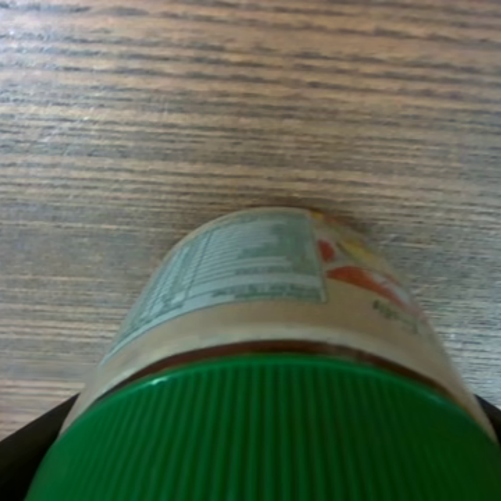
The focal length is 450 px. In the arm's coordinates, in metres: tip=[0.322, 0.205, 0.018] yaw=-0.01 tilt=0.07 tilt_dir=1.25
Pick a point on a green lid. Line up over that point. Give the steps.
Green lid: at (252, 426)
Where the gripper would land: (275, 340)
Error right in the picture ≈ -0.003 m
Error up in the picture ≈ 0.032 m (measured in the arm's xy plane; from this camera angle, the point appears below the landing spot)
Picture right, in the arm's axes = (cos(yaw), sin(yaw)) = (cos(-0.01), sin(-0.01)) = (1.000, -0.010)
Picture up, in the arm's axes = (-sin(yaw), cos(yaw)) = (0.010, 1.000)
Move = error right × picture right + error up × picture up = -0.003 × (1.000, -0.010) + 0.032 × (0.010, 1.000) = (-0.003, 0.032) m
New position = tip + move = (0.322, 0.205) + (-0.003, 0.032) = (0.319, 0.237) m
Length of the move = √((-0.003)² + 0.032²) = 0.032 m
Lined up already (within 0.02 m)? 0.032 ≥ 0.02, so no
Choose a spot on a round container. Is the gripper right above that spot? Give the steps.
Round container: at (274, 390)
Where the gripper would land: (275, 340)
Error right in the picture ≈ -0.001 m
Error up in the picture ≈ 0.033 m (measured in the arm's xy plane; from this camera angle, the point appears below the landing spot)
Picture right, in the arm's axes = (cos(yaw), sin(yaw)) = (cos(-0.01), sin(-0.01)) = (1.000, -0.010)
Picture up, in the arm's axes = (-sin(yaw), cos(yaw)) = (0.010, 1.000)
Move = error right × picture right + error up × picture up = -0.001 × (1.000, -0.010) + 0.033 × (0.010, 1.000) = (-0.001, 0.033) m
New position = tip + move = (0.322, 0.205) + (-0.001, 0.033) = (0.321, 0.238) m
Length of the move = √((-0.001)² + 0.033²) = 0.033 m
Lined up (within 0.02 m)? 0.033 ≥ 0.02, so no
